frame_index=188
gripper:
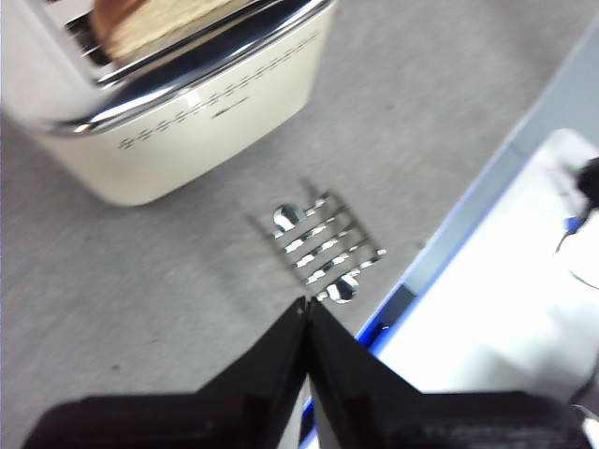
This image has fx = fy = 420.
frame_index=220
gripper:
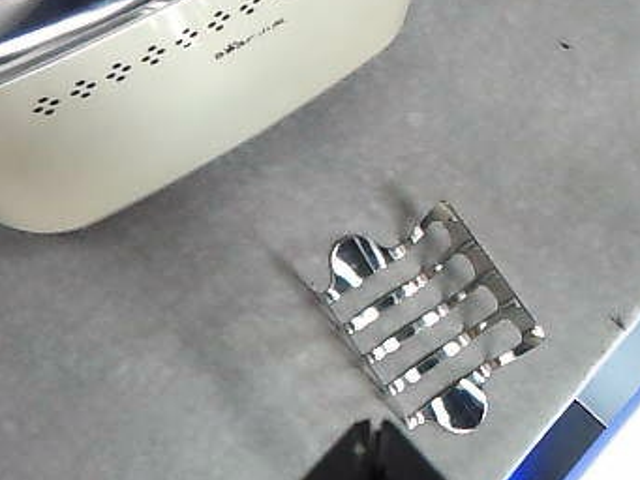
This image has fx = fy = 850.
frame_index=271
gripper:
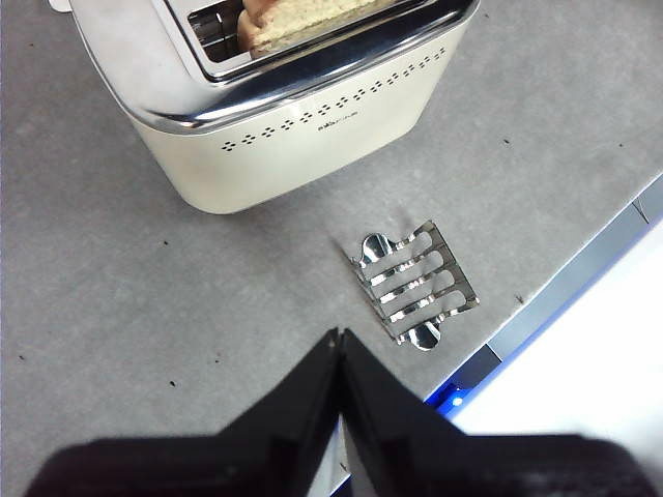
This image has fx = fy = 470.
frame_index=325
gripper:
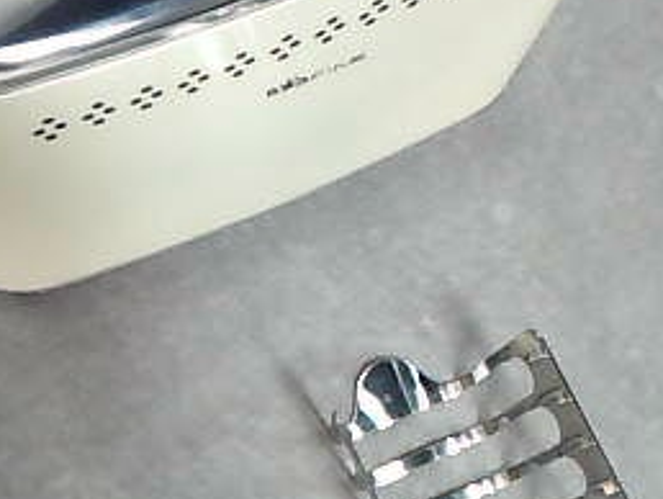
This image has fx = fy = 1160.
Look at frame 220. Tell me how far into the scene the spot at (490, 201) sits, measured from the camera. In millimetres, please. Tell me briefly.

459mm, roughly.

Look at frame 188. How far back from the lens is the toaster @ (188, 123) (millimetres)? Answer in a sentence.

It's about 305mm away.

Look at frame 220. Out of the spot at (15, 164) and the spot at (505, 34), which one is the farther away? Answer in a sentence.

I think the spot at (505, 34).

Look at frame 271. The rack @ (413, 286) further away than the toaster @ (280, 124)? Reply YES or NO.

YES

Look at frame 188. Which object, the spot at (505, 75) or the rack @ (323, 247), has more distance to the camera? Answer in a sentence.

It would be the spot at (505, 75).

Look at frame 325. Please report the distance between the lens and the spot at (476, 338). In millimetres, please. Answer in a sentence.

The spot at (476, 338) sits about 458mm away.

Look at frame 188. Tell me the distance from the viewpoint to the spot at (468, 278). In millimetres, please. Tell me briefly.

About 458mm from the camera.

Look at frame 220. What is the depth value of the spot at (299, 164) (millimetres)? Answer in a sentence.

It's 455mm away.

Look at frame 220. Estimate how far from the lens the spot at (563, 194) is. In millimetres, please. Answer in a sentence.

Its depth is about 464mm.

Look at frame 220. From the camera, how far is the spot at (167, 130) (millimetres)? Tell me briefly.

Around 365mm.

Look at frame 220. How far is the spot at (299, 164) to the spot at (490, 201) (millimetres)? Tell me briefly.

Somewhere around 105mm.

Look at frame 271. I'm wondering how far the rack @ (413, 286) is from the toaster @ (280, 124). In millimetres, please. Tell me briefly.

Best guess: 212mm.

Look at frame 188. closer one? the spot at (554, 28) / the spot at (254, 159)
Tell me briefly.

The spot at (254, 159).

